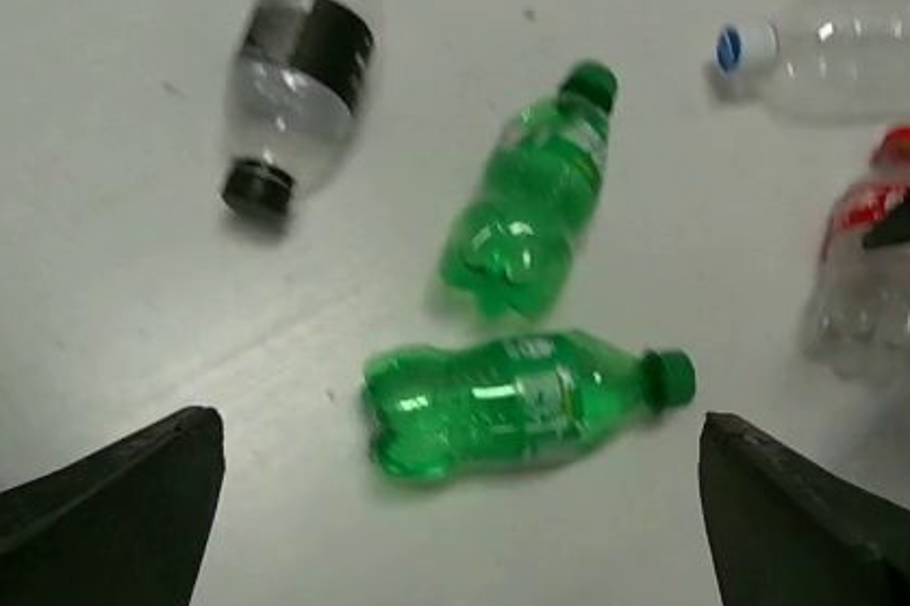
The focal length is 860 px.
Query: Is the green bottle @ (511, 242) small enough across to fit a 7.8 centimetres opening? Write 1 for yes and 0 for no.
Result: 1
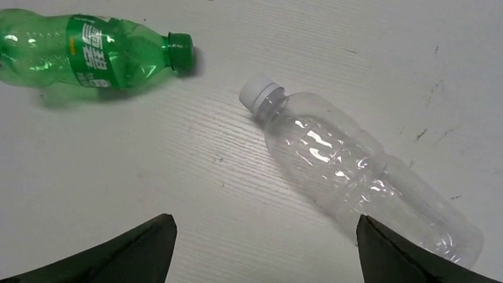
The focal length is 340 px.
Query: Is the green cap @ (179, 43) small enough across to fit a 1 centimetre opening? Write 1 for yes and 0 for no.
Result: 0
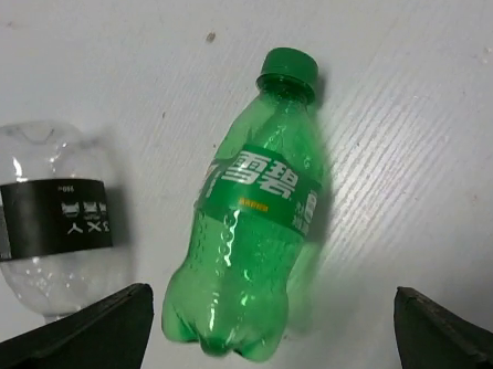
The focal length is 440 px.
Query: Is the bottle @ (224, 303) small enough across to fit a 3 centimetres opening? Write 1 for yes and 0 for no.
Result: 0
